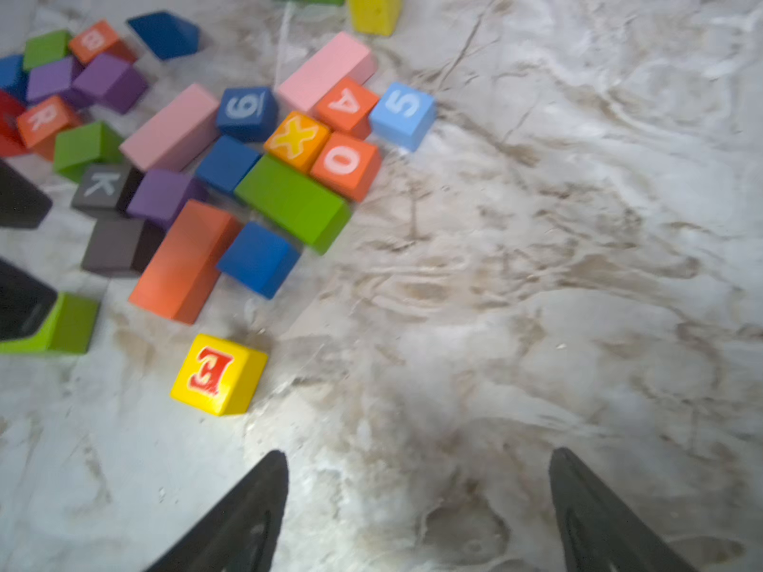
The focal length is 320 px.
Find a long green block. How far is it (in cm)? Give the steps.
Location: (291, 199)
Opposite edges: (250, 170), (339, 232)
Apparent size = √((339 - 250)² + (232 - 170)²) = 108 px
Real size ≈ 6.2 cm
Depth = focal length · real size / apparent size = 320 · 6.2 / 108 = 18.4 cm
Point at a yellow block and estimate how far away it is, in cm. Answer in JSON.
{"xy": [221, 370], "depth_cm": 14.6}
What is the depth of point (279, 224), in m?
0.18
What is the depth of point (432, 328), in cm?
16.6
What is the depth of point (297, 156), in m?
0.18
